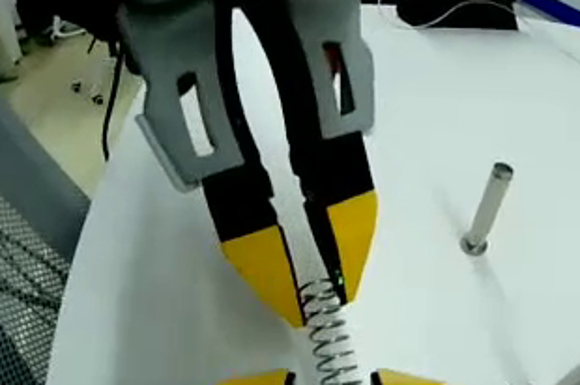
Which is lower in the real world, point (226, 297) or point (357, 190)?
point (226, 297)
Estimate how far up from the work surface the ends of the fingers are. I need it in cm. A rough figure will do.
4 cm
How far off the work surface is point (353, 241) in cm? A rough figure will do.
6 cm
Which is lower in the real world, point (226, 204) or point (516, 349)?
point (516, 349)
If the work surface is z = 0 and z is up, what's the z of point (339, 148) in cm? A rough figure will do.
9 cm
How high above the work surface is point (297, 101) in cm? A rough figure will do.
10 cm
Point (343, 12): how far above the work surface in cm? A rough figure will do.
13 cm
